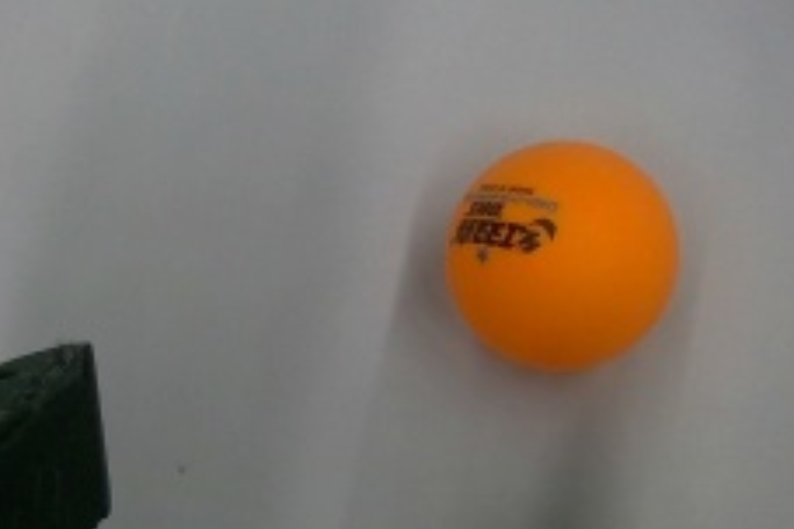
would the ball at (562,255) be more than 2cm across yes
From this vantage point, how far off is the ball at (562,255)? It's roughly 4.6in from the lens.
